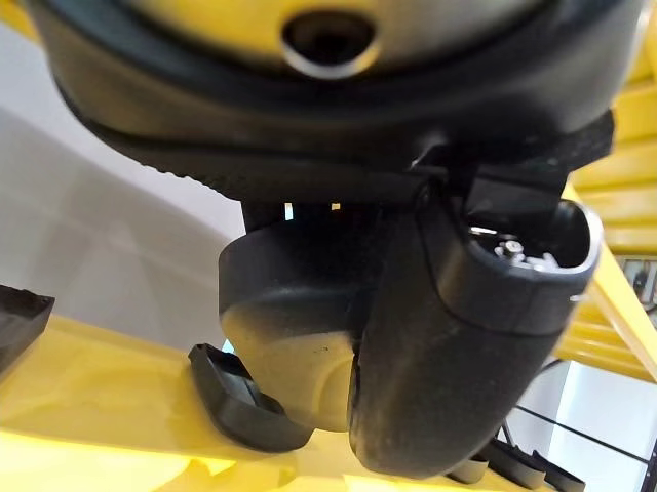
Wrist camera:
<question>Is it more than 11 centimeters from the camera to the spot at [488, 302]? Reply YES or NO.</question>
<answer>NO</answer>
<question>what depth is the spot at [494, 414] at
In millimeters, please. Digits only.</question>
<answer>82</answer>
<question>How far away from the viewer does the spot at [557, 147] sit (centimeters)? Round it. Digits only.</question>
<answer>6</answer>
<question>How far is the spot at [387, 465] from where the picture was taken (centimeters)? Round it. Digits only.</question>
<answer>10</answer>
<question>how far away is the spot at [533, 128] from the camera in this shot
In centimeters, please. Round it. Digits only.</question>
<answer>6</answer>
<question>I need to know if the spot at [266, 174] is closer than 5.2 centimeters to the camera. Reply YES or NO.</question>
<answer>NO</answer>
